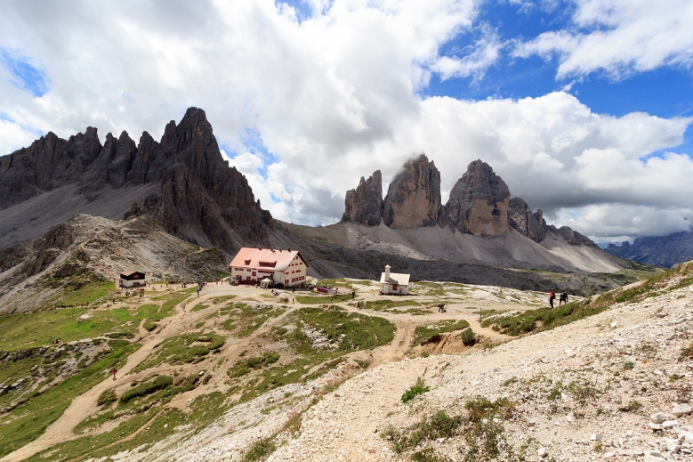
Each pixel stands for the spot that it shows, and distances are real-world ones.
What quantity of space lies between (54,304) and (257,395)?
2863 inches

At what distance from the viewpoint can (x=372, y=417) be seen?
16.3 m

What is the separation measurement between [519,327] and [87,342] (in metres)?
61.3

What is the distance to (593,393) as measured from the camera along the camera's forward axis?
37.2 feet

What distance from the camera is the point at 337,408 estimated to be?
17.3m

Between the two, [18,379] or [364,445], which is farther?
[18,379]

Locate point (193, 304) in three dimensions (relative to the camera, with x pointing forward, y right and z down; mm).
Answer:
(66438, -31687, 15291)

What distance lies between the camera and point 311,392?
23.2 metres

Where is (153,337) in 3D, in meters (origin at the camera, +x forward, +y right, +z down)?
(53.97, -32.47, 17.96)

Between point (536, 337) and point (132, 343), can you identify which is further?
point (132, 343)

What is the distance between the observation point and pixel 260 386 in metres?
31.8

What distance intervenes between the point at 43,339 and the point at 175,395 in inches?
1343

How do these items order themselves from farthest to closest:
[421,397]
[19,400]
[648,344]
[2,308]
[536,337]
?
[2,308], [19,400], [536,337], [421,397], [648,344]

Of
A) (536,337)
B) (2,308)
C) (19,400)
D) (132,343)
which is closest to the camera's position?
(536,337)

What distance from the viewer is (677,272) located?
881 inches

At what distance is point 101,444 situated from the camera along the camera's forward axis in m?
29.1

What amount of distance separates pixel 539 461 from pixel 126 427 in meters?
37.3

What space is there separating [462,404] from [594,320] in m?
11.6

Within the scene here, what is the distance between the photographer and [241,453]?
1590cm

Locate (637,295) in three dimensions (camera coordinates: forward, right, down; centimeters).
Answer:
(2155, 1954, 436)

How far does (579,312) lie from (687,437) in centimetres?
1873

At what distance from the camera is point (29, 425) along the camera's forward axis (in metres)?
35.2

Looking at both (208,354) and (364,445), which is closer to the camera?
(364,445)
